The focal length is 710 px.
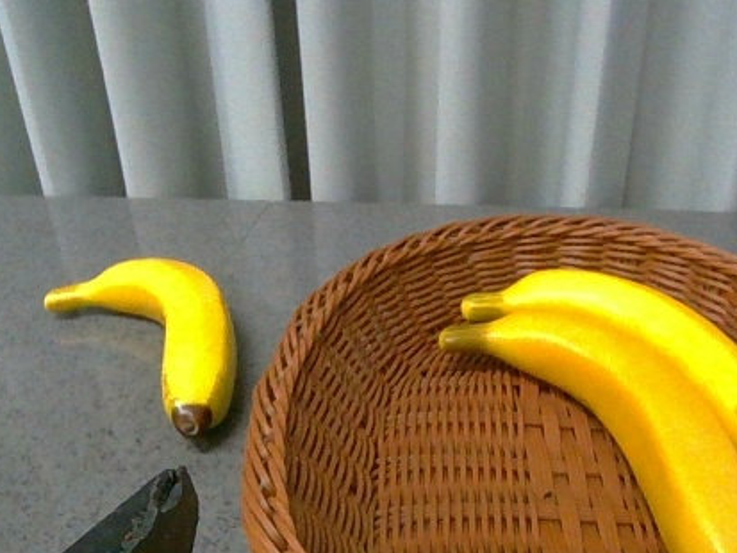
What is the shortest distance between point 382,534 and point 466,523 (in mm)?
35

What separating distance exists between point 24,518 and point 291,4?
1.466 feet

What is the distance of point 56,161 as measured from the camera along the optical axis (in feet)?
2.22

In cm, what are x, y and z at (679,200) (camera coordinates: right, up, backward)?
(28.8, 7.0, -64.9)

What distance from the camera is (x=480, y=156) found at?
644 mm

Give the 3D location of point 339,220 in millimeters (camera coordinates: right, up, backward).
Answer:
(-24, 47, -615)

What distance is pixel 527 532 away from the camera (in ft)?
0.91

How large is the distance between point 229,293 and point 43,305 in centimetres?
11.8

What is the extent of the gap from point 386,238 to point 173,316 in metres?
0.22

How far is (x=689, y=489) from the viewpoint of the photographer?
257 millimetres

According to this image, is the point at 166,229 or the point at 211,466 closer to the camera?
the point at 211,466

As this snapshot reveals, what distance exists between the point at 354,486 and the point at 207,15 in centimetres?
46.8

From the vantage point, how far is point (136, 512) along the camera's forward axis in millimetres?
87

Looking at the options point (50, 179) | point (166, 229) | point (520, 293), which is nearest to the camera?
point (520, 293)

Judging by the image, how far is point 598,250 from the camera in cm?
41.3

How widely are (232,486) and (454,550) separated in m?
0.11

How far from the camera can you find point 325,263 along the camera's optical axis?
53.5 cm

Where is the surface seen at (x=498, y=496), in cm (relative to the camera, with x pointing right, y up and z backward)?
(5.6, -9.5, -29.7)

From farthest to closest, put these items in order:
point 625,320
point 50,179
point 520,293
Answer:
point 50,179
point 520,293
point 625,320

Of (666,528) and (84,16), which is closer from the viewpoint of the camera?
(666,528)

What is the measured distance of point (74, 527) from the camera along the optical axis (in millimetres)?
304

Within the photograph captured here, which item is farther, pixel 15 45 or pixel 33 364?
pixel 15 45

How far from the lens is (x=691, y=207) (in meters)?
0.65
